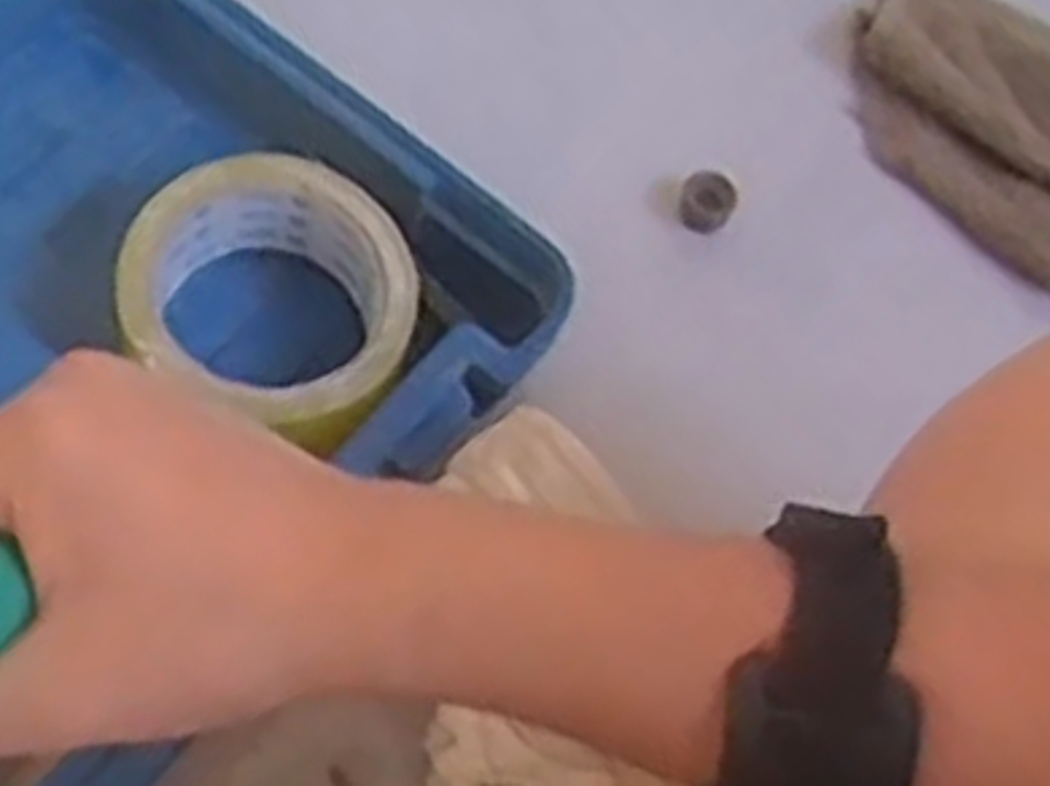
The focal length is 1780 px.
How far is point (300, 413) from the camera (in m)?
0.581
